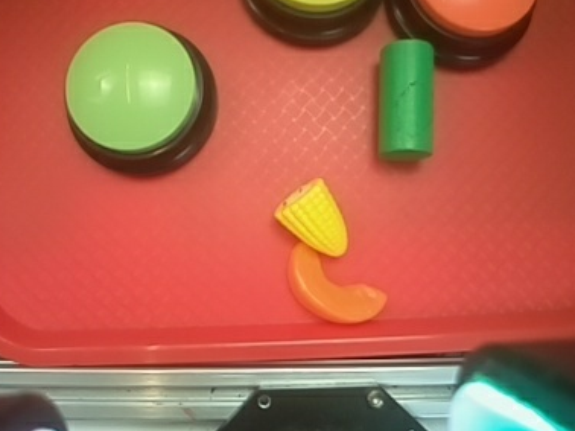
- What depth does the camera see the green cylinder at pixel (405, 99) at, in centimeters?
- About 27.4 centimeters
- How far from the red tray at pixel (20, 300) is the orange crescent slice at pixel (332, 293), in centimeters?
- About 18.2 centimeters
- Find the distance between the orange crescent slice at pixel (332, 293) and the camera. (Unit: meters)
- About 0.281 meters
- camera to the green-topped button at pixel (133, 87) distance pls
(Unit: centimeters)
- About 25.9 centimeters
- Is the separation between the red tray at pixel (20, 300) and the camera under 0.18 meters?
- No
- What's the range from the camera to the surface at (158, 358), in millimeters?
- About 274 millimeters
